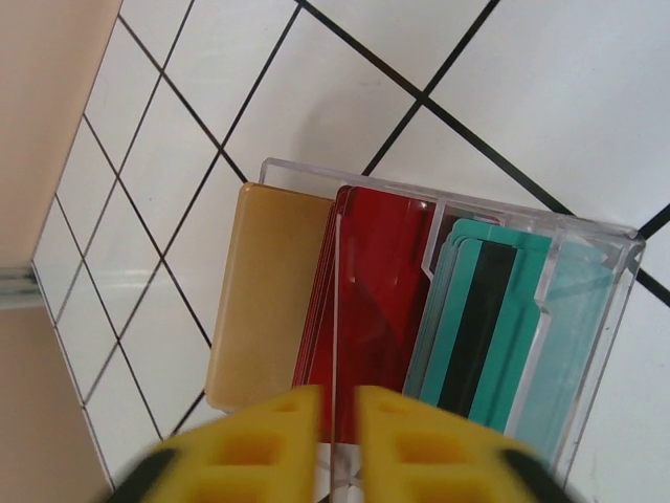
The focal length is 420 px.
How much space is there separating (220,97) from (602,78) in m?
0.213

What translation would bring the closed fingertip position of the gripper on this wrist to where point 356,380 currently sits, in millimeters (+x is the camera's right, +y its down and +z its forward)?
(6, 8, 44)

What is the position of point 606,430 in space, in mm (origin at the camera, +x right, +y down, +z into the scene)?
(94, 60, 140)

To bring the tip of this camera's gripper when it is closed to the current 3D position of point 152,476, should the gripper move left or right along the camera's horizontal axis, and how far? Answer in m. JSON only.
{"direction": "left", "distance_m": 0.027}

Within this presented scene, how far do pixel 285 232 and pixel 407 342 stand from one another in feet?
0.183

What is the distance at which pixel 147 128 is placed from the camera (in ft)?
1.065

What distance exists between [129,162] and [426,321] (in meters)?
0.306

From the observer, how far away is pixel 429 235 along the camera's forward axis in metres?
0.127

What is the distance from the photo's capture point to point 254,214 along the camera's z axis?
147 mm

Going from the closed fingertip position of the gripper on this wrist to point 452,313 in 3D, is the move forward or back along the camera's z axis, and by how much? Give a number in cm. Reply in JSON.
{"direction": "forward", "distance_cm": 3.1}

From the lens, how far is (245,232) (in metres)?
0.148

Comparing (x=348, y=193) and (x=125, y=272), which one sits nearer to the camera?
(x=348, y=193)

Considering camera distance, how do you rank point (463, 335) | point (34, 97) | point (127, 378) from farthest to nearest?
point (34, 97) > point (127, 378) > point (463, 335)

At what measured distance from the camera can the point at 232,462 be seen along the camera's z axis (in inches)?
2.80

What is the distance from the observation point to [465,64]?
0.559ft

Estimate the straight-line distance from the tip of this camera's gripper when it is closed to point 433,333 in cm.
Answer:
4.6

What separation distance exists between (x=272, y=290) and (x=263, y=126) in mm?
132

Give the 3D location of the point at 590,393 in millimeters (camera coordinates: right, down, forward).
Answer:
(90, 49, 143)

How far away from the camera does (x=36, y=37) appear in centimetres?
36.7

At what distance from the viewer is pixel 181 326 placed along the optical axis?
29.5 centimetres

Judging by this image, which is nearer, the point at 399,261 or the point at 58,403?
the point at 399,261

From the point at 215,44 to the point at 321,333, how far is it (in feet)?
0.736

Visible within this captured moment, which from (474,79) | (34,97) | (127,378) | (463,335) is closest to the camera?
(463,335)

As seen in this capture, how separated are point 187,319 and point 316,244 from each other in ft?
0.591

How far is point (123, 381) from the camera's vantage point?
347 millimetres

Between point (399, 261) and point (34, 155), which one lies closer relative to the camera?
point (399, 261)

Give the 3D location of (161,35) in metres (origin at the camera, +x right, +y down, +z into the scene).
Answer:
(-0.130, -0.166, 0.312)
